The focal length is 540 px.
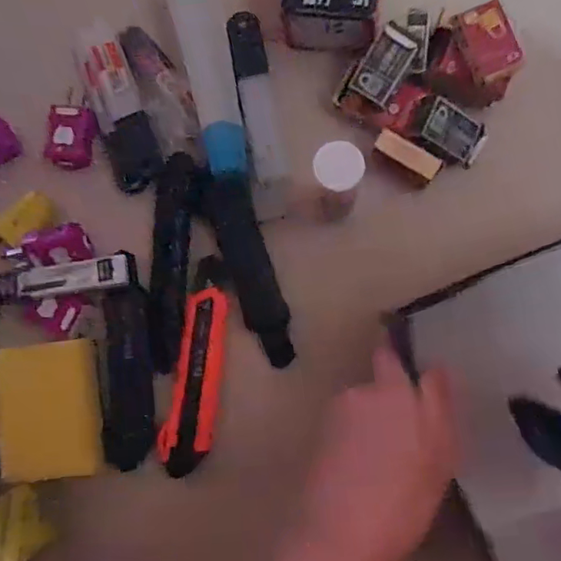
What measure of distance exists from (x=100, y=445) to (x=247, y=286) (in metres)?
0.161

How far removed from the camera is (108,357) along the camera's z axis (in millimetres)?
418

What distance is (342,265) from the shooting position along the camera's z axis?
0.419 meters

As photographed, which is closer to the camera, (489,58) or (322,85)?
(489,58)

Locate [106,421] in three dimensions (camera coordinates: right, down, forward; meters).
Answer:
(-0.131, 0.106, 0.409)

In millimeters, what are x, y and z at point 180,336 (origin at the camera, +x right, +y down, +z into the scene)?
(-77, 43, 422)

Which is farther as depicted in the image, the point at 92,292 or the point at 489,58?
the point at 92,292

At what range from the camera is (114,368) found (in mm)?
418

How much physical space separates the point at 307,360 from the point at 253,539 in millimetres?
136

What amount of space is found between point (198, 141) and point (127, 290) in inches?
4.96

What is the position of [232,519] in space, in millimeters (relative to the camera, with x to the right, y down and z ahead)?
(-35, 176, 399)

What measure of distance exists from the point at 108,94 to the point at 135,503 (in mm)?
309

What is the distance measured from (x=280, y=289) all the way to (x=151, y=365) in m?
0.116

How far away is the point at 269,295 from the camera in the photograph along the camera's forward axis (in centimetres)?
42.3

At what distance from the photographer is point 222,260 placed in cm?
42.3

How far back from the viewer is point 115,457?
0.404 m

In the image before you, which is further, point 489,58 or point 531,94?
point 531,94

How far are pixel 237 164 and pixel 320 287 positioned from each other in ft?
0.372

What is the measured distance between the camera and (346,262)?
0.418 m

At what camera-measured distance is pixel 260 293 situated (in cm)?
42.3

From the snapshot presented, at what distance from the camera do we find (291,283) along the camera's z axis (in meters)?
0.422
